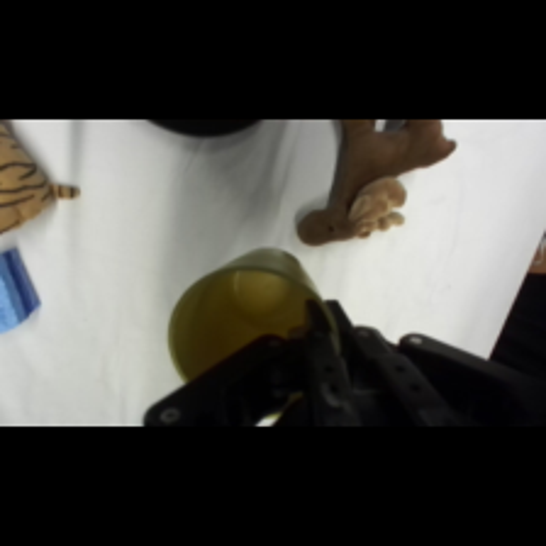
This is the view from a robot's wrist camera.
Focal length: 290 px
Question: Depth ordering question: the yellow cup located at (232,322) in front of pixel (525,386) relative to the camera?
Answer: No.

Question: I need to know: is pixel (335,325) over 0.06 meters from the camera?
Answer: Yes.

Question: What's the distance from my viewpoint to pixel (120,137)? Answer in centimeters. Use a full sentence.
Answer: The distance from the camera to pixel (120,137) is 29.0 centimeters.

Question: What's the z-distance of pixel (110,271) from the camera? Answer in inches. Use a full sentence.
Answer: The camera is separated from pixel (110,271) by 13.0 inches.

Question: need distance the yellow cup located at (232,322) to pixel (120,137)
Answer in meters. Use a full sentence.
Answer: As the crow flies, the yellow cup located at (232,322) to pixel (120,137) is 0.230 meters.

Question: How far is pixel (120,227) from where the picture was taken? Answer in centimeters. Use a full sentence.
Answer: Along the camera's viewing axis, pixel (120,227) is 31.7 centimeters out.

